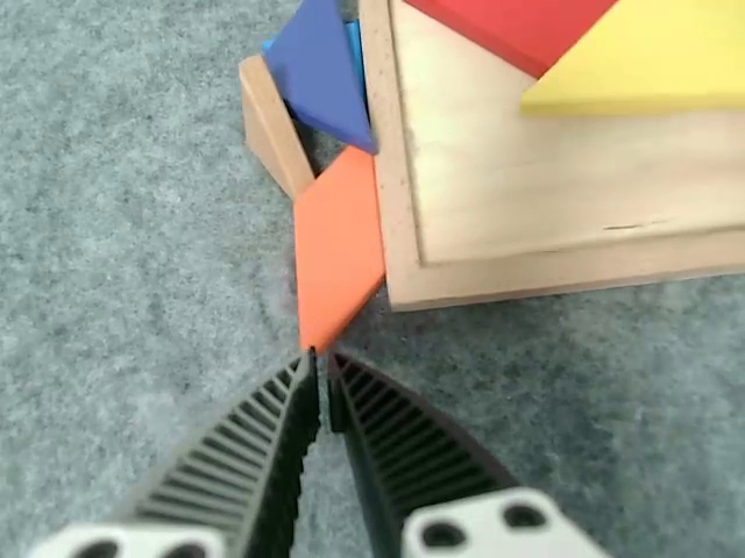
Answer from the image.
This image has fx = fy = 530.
longest dimension the flat orange parallelogram
[mm] Return JSON.
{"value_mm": 47}
What would you say the width of the flat orange parallelogram is? [mm] Return JSON.
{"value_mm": 23}
how far away is the flat blue triangle from the camera in this shot
[mm] Return JSON.
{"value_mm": 150}
